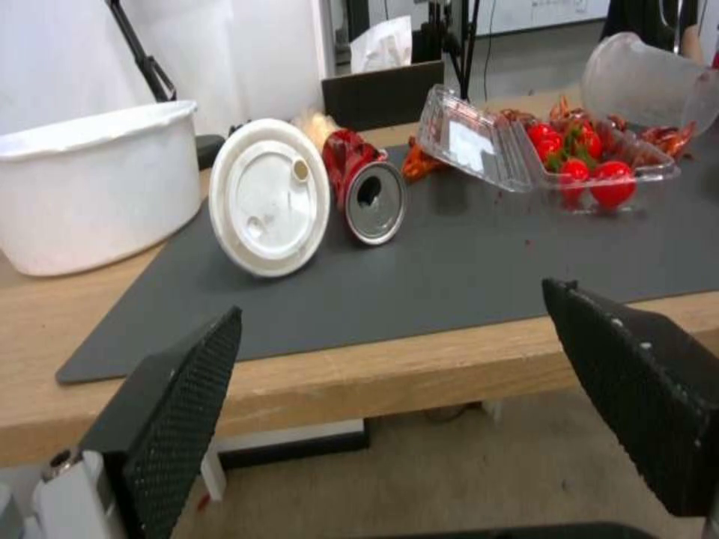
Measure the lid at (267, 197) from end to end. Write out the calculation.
Physical span ≈ 8.6 cm
Edge pixels: (210, 192), (329, 204)
Span in pixels = √((329 − 210)² + (204 − 192)²) = 120 px
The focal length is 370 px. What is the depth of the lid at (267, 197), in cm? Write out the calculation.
Distance = focal length × physical span / span in pixels = 370 × 8.6 / 120 = 26.5 cm
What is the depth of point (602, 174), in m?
0.30
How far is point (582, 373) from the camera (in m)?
0.10
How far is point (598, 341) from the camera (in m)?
0.09
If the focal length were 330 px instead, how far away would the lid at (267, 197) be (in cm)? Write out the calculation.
Distance = focal length × physical span / span in pixels = 330 × 8.6 / 120 = 23.6 cm
